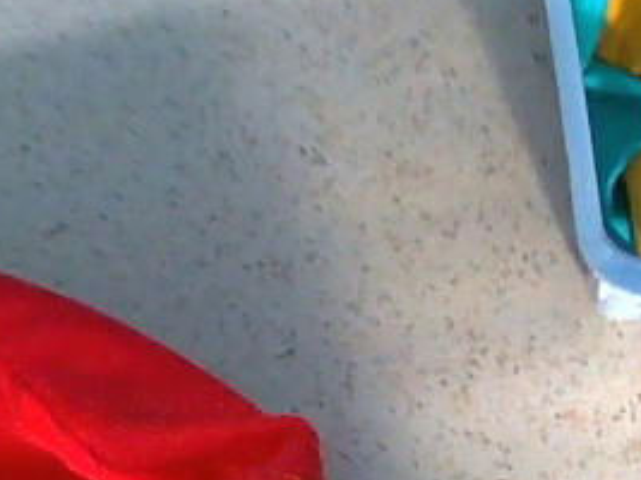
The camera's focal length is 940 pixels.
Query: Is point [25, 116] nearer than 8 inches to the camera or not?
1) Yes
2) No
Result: 2
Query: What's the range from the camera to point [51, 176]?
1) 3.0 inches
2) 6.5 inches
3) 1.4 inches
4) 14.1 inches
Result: 4
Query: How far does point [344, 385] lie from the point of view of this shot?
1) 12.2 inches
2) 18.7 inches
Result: 1
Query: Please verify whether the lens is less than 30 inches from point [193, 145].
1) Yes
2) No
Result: 1
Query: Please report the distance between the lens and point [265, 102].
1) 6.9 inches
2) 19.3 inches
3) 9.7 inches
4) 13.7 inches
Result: 4
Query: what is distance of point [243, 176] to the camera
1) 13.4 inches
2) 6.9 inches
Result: 1
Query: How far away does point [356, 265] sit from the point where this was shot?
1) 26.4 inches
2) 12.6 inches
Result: 2
